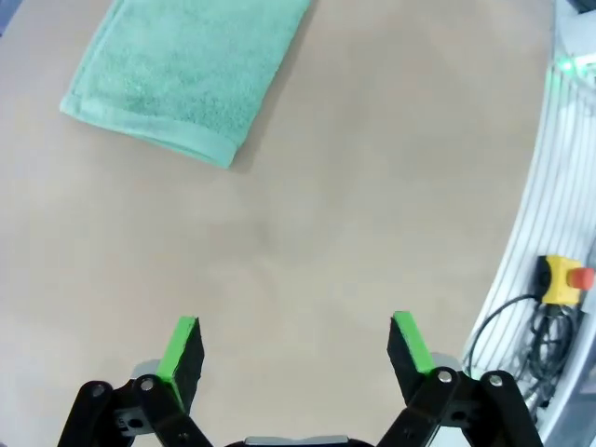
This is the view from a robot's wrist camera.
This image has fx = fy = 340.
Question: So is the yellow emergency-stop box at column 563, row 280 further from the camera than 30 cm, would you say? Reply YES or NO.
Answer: YES

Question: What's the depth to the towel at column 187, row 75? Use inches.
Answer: 10.0 in

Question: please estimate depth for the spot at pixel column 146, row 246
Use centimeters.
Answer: 26.0 cm

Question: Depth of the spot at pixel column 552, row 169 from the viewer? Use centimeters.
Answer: 47.7 cm

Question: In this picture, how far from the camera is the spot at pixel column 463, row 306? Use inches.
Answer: 12.1 in

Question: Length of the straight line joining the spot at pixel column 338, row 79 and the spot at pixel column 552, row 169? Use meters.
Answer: 0.468 m

